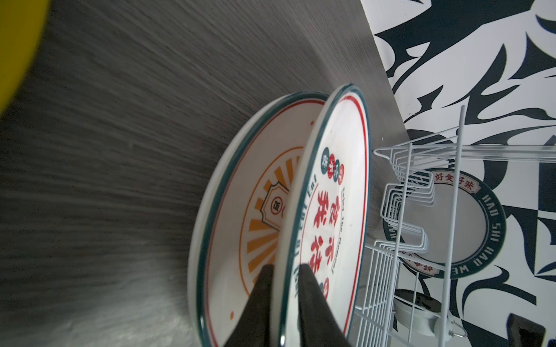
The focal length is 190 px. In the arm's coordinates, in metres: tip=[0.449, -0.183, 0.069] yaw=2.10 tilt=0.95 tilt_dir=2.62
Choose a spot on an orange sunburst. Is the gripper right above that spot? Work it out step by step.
Orange sunburst: pixel (258, 216)
Spot straight below the gripper: (239, 253)
Error right in the picture ≈ 0.016 m
Error up in the picture ≈ 0.017 m
Picture right, in the arm's axes = (cos(yaw), sin(yaw)) = (cos(2.10), sin(2.10)) = (-0.505, 0.863)
Picture up, in the arm's axes = (-sin(yaw), cos(yaw)) = (-0.863, -0.505)
Move = error right × picture right + error up × picture up = 0.016 × (-0.505, 0.863) + 0.017 × (-0.863, -0.505) = (-0.023, 0.005) m
Goal = tip + move = (0.449, -0.183) + (-0.023, 0.005) = (0.426, -0.178) m
Length of the move = √((-0.023)² + 0.005²) = 0.024 m
Lined up (within 0.02 m)? 0.024 ≥ 0.02, so no
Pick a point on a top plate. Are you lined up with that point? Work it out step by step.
Top plate: pixel (339, 195)
Spot straight below the gripper: (239, 253)
Error right in the picture ≈ 0.096 m
Error up in the picture ≈ 0.021 m
Picture right, in the arm's axes = (cos(yaw), sin(yaw)) = (cos(2.10), sin(2.10)) = (-0.505, 0.863)
Picture up, in the arm's axes = (-sin(yaw), cos(yaw)) = (-0.863, -0.505)
Move = error right × picture right + error up × picture up = 0.096 × (-0.505, 0.863) + 0.021 × (-0.863, -0.505) = (-0.067, 0.072) m
Goal = tip + move = (0.449, -0.183) + (-0.067, 0.072) = (0.382, -0.111) m
Length of the move = √((-0.067)² + 0.072²) = 0.098 m
Lined up (within 0.02 m)? 0.098 ≥ 0.02, so no
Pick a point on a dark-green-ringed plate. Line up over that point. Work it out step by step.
Dark-green-ringed plate: pixel (481, 225)
Spot straight below the gripper: (239, 253)
Error right in the picture ≈ 0.349 m
Error up in the picture ≈ -0.047 m (measured in the arm's xy plane; from this camera angle, the point appears above the landing spot)
Picture right, in the arm's axes = (cos(yaw), sin(yaw)) = (cos(2.10), sin(2.10)) = (-0.505, 0.863)
Picture up, in the arm's axes = (-sin(yaw), cos(yaw)) = (-0.863, -0.505)
Move = error right × picture right + error up × picture up = 0.349 × (-0.505, 0.863) + (-0.047) × (-0.863, -0.505) = (-0.136, 0.325) m
Goal = tip + move = (0.449, -0.183) + (-0.136, 0.325) = (0.313, 0.142) m
Length of the move = √((-0.136)² + 0.325²) = 0.352 m
Lined up before the move (within 0.02 m)? 0.352 ≥ 0.02, so no
